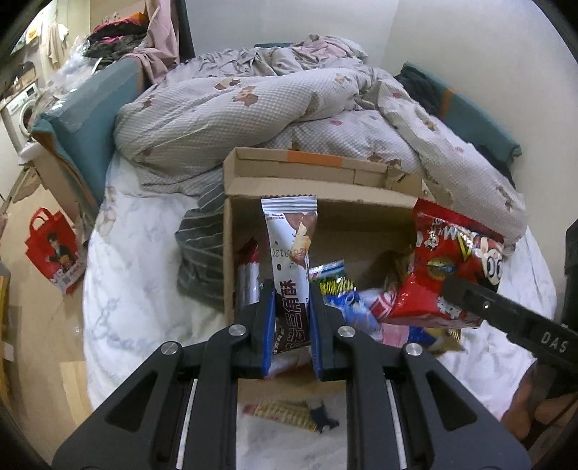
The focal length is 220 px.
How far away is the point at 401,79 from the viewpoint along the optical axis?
909 millimetres

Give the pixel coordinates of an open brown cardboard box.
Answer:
(231,253)

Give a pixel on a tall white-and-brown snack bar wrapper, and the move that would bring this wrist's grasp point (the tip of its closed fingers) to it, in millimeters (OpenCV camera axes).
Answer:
(290,246), offset (0, -28, -28)

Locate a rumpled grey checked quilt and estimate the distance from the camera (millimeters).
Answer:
(252, 101), 336 millimeters

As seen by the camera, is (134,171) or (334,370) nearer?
(334,370)

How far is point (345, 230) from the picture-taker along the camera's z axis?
1.022 feet

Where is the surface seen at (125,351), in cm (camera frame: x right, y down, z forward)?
(-22.5, 16.3, 20.7)

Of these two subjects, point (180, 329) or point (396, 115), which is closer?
point (180, 329)

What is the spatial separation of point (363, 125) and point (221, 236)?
0.428 meters

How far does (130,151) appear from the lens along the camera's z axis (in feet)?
1.138

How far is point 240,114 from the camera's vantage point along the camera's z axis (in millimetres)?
332

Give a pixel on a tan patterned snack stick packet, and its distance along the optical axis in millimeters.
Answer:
[285,415], 200 millimeters

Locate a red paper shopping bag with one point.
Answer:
[54, 249]

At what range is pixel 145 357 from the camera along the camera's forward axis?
0.211m

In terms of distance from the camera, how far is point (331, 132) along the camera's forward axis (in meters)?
0.446

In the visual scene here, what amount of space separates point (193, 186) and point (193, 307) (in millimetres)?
224

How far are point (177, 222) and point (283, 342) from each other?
31.0cm

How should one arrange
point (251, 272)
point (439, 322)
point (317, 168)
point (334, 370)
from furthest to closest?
point (317, 168) > point (251, 272) > point (439, 322) > point (334, 370)

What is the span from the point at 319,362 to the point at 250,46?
1.526 m

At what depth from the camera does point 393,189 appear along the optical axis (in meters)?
0.378

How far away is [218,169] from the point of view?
0.398m

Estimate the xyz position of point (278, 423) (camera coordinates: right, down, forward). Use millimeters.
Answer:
(-14, 233, 196)

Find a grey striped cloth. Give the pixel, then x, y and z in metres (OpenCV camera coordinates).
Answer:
(198,253), at (-0.115, 0.026, 0.264)
